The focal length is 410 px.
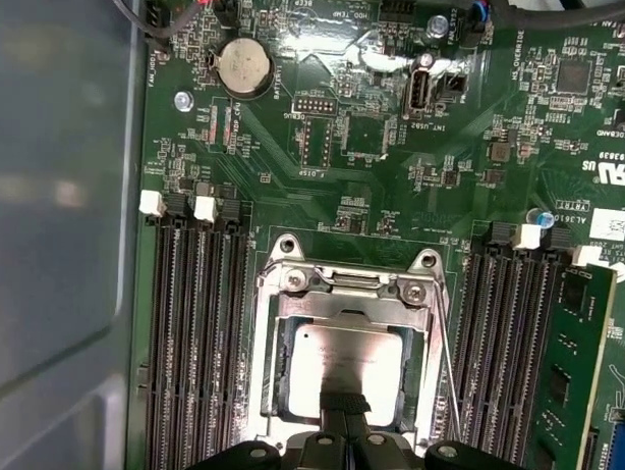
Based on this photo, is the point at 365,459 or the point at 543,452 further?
the point at 543,452

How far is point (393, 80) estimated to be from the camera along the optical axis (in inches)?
6.05

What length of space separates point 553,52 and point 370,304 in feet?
0.381

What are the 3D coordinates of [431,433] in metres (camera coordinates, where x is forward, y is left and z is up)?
(0.164, -0.049, -0.082)

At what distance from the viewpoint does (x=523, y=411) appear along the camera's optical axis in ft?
0.517

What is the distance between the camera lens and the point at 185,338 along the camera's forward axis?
165 mm

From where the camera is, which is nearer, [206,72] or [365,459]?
[365,459]

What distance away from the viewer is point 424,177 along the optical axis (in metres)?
0.156

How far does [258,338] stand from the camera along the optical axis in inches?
6.50

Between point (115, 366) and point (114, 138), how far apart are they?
0.299 ft

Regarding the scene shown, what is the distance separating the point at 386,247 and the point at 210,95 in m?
0.092

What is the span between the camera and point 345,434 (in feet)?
0.373

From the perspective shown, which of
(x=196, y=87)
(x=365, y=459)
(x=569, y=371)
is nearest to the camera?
(x=365, y=459)

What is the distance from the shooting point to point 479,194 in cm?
15.6

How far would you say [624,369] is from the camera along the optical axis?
0.158 m

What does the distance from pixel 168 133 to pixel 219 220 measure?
0.042 m

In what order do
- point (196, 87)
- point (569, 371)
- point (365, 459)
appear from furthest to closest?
point (196, 87) → point (569, 371) → point (365, 459)

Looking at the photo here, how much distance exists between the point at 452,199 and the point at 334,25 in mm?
80

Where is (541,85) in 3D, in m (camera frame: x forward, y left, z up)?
(0.150, -0.086, 0.056)

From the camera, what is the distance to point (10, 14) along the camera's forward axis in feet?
0.328

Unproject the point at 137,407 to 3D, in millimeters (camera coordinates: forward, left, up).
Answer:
(171, 75, -74)

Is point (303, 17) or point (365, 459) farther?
point (303, 17)

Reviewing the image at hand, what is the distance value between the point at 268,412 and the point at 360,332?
53mm
